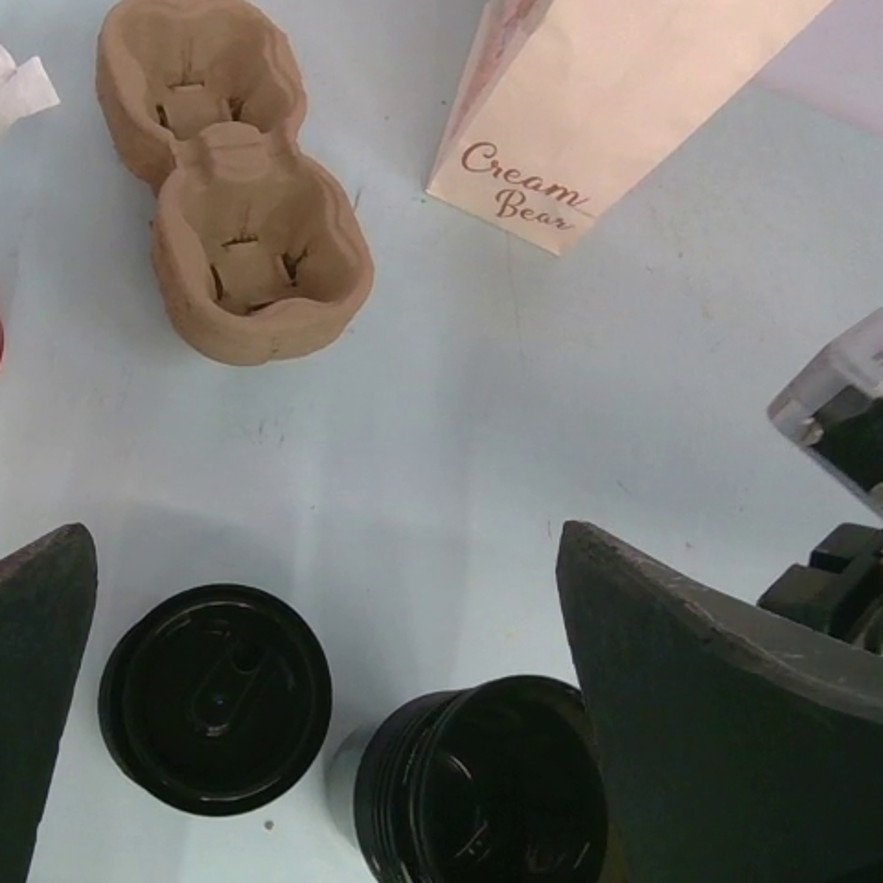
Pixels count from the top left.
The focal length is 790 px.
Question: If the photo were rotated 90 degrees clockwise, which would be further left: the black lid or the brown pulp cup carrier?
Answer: the black lid

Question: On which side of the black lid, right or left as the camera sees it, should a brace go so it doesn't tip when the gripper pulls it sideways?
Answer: right

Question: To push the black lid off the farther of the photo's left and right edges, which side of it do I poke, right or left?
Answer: left

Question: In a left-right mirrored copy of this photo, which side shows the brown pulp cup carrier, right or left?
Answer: right

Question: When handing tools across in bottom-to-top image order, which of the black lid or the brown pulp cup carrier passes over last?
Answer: the brown pulp cup carrier

